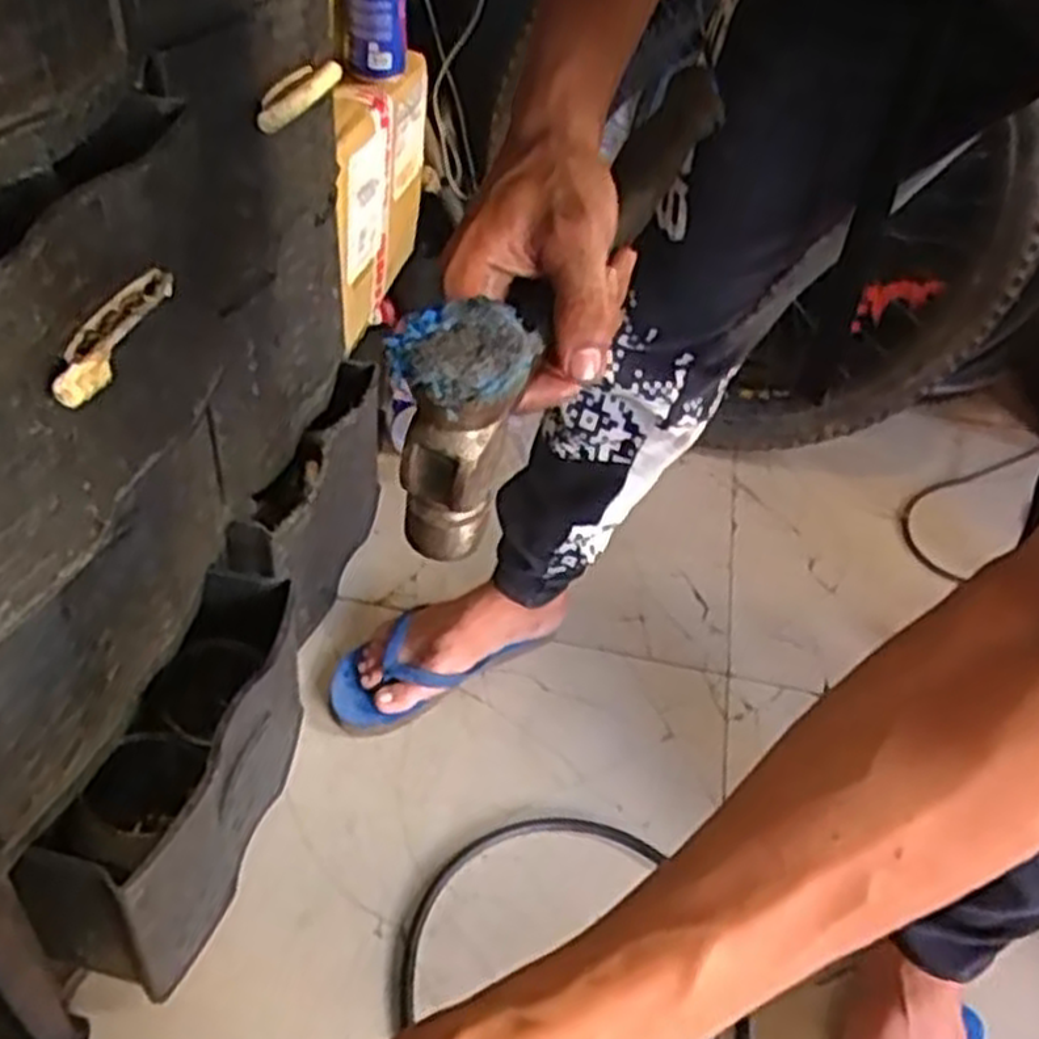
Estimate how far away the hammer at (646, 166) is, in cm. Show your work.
Edges: (700, 65), (418, 554)
True size parallel to the image plane ≈ 26.9 cm
Apparent size = √((700 - 418)² + (554 - 65)²) = 564 px
Focal length ≈ 970 px
Depth = focal length · true size / apparent size = 970 · 26.9 / 564 = 46.3 cm
